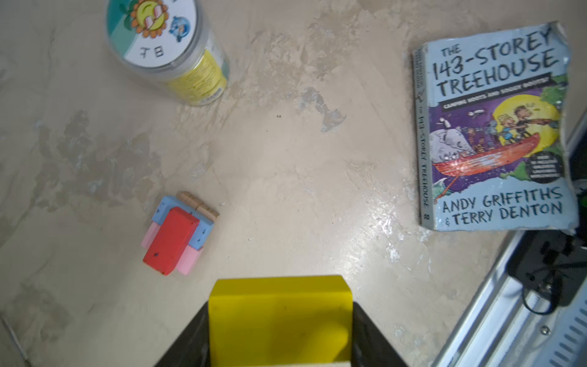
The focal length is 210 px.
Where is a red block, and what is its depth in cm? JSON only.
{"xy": [176, 231], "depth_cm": 21.1}
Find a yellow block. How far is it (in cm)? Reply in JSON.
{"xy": [278, 320], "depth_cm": 8.6}
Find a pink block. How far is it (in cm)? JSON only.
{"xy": [190, 255], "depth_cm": 22.4}
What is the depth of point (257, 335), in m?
0.086
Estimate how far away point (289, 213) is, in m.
0.251
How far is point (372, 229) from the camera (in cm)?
24.8
